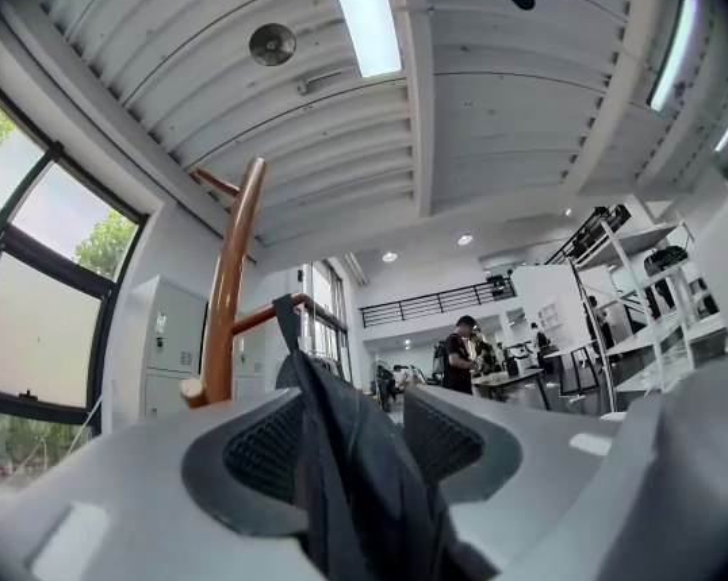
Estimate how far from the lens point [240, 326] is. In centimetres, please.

20.0

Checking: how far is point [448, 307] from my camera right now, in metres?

6.057

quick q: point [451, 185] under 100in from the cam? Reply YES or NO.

YES

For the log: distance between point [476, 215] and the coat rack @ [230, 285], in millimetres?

2296

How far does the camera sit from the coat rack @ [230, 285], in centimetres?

21.2

